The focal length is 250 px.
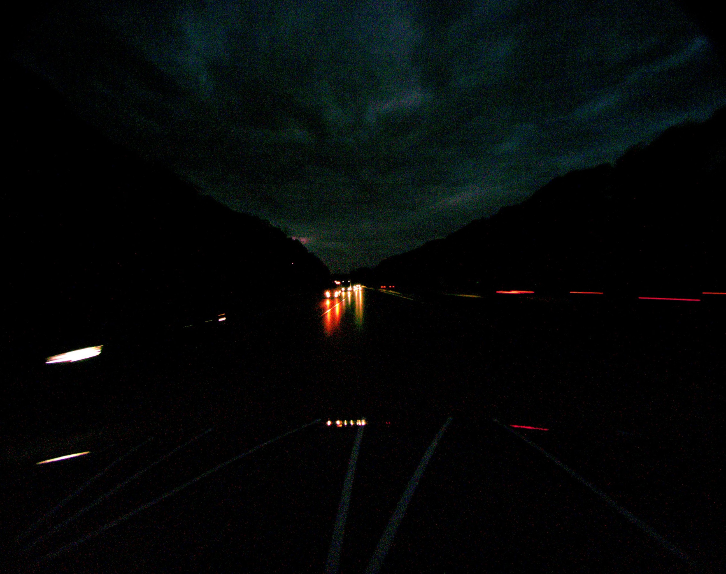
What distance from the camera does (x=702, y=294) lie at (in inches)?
508

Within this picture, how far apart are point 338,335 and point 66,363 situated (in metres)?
6.10

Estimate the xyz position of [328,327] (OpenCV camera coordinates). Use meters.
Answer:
(-1.50, 1.55, 10.56)

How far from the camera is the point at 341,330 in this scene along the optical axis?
9.85m

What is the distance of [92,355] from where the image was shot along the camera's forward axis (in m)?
3.78

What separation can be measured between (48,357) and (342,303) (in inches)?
821

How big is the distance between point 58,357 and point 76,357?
26 centimetres

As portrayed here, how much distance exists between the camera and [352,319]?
42.6 ft

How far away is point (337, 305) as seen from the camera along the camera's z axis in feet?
76.8

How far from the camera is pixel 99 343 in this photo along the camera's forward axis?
4.08 m

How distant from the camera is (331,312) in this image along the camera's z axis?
652 inches

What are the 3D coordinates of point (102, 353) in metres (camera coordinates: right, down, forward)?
(-3.97, 0.96, 3.86)

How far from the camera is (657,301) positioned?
46.9 ft

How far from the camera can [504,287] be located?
4307 cm

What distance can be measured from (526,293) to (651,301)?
6.53m

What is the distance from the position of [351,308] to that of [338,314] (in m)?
4.14

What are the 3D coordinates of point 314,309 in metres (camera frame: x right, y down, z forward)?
(-3.86, 1.49, 19.83)
